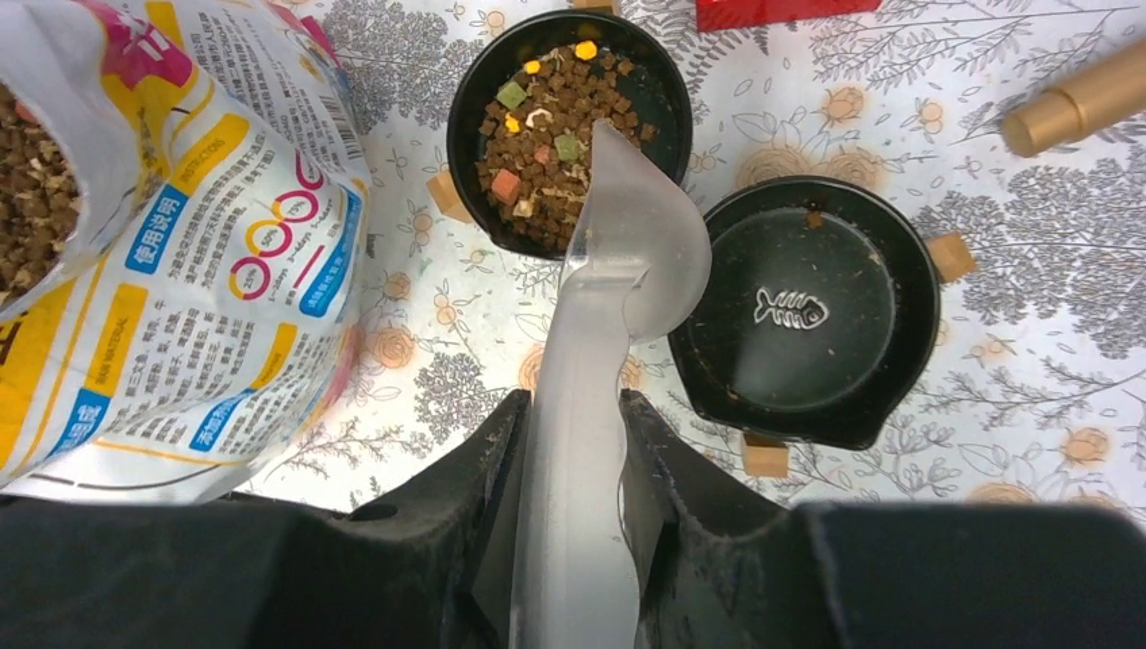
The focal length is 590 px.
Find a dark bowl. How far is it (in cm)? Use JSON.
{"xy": [802, 344], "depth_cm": 30.3}
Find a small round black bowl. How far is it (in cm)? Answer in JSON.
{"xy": [654, 88], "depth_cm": 31.3}
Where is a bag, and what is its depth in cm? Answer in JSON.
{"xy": [177, 341], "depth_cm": 21.9}
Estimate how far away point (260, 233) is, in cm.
23.2
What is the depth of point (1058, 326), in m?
0.301
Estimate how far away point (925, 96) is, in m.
0.311
